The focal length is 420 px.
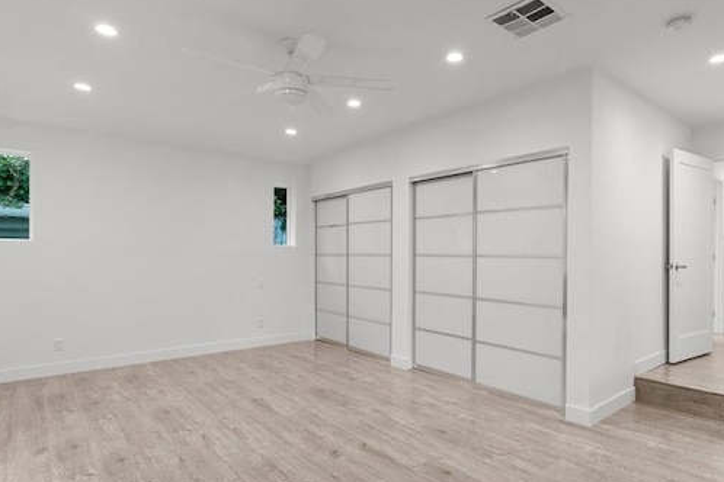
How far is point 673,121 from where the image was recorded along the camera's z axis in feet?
14.0

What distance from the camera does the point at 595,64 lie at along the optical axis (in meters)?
3.18

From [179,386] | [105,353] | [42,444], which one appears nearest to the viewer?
[42,444]

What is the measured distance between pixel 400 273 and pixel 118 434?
3.12m

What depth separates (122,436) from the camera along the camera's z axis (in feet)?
10.8

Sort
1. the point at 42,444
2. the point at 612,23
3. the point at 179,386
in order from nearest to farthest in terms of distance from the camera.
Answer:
the point at 612,23
the point at 42,444
the point at 179,386

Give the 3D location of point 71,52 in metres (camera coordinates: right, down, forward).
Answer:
(-2.10, -1.37, 3.36)

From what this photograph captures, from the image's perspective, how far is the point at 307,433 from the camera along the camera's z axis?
10.6ft

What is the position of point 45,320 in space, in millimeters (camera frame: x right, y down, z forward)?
(-3527, 908, 5108)

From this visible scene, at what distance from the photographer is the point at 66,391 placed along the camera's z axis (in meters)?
4.49

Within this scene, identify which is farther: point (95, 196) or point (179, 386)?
point (95, 196)

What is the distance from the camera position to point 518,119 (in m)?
3.77

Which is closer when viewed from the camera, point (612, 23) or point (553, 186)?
point (612, 23)

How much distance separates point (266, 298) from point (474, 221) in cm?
366

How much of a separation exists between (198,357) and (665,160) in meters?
6.06

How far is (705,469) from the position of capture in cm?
239

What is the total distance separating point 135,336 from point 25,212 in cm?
184

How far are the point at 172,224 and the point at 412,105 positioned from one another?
11.9 ft

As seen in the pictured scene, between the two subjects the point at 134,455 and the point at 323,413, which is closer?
the point at 134,455

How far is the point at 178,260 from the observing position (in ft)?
19.4

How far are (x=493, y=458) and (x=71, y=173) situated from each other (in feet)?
18.0

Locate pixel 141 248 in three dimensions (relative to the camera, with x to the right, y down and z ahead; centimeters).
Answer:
(-278, 12, 570)

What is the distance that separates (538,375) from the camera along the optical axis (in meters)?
3.57
